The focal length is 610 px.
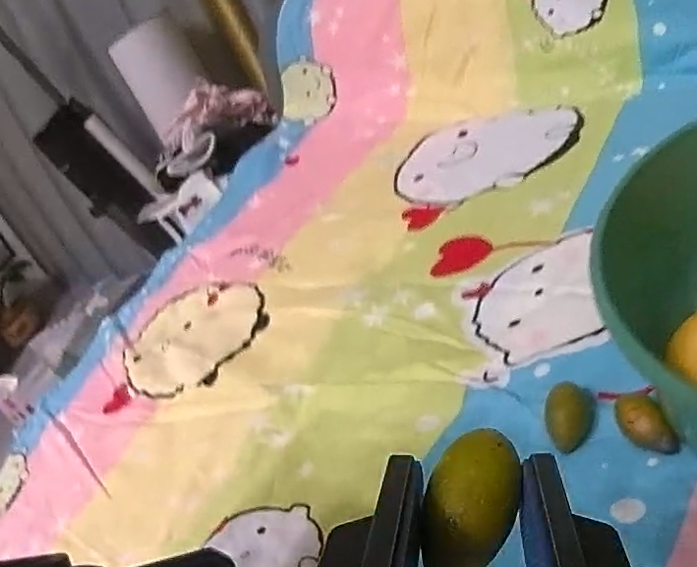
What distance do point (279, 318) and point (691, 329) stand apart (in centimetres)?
30.0

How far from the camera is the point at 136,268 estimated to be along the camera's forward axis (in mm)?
1949

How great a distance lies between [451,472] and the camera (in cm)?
11.2

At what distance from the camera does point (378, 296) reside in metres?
0.391

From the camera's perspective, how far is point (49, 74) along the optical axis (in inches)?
61.83

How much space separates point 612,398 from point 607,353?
1.02 inches

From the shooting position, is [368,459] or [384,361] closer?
[368,459]

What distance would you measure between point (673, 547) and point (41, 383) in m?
0.995

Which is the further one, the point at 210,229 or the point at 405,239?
the point at 210,229

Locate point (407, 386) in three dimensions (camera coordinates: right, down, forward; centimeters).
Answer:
(3.0, 5.3, 31.1)

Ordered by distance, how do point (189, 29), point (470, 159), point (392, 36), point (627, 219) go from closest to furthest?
point (627, 219)
point (470, 159)
point (392, 36)
point (189, 29)

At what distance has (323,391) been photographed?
0.343m

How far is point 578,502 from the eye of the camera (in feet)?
0.688

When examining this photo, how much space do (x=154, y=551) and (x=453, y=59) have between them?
509mm

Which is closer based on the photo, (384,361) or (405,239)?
(384,361)

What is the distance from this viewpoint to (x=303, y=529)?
0.894 ft

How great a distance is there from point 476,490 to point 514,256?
0.264 metres

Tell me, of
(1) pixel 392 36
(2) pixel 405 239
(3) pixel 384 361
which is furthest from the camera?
(1) pixel 392 36

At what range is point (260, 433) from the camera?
34.5 cm

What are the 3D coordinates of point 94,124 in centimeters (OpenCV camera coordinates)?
(-63.0, -38.4, 135.9)

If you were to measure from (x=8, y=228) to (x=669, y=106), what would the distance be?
2511 mm

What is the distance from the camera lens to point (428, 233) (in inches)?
16.76

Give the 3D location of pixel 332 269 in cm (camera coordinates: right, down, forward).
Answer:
(-1.2, -1.1, 45.2)
